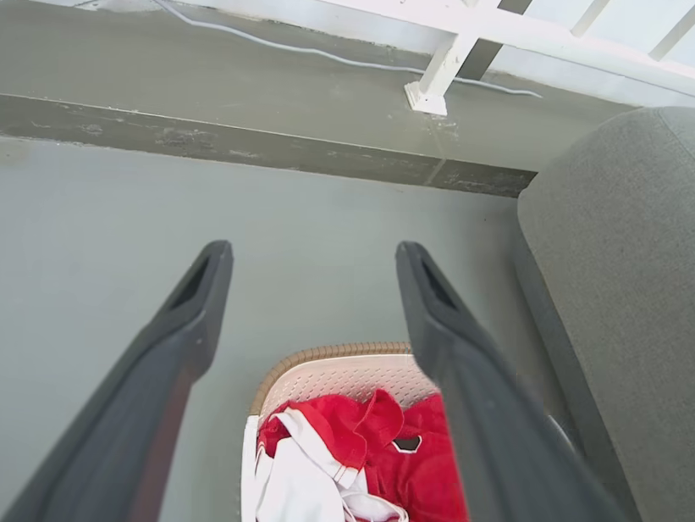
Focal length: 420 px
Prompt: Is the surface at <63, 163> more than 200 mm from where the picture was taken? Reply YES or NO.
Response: YES

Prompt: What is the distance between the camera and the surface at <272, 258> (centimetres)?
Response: About 58.2 cm from the camera.

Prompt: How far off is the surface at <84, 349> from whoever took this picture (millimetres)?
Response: The surface at <84, 349> sits about 439 mm away.

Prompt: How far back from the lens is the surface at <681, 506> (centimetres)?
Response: About 41.7 cm from the camera.

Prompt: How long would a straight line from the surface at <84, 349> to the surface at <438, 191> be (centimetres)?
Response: Estimated: 61.3 cm.

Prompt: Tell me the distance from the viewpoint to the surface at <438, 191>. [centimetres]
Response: Roughly 77.4 cm from the viewpoint.

